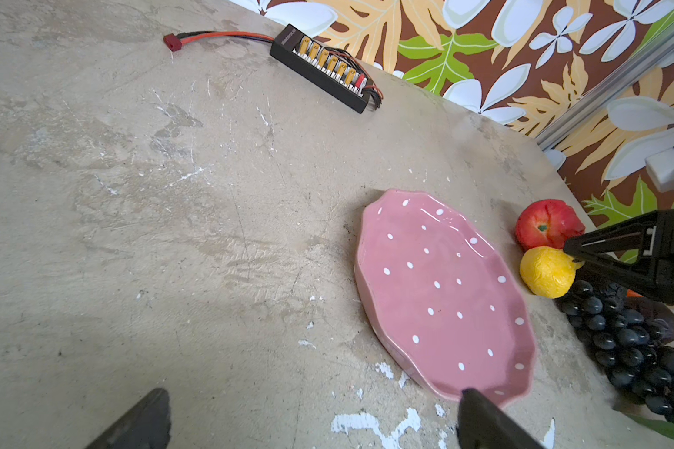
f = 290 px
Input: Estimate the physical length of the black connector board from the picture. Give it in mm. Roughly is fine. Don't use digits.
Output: one hundred thirty-five millimetres
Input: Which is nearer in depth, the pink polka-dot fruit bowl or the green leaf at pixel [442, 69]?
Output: the pink polka-dot fruit bowl
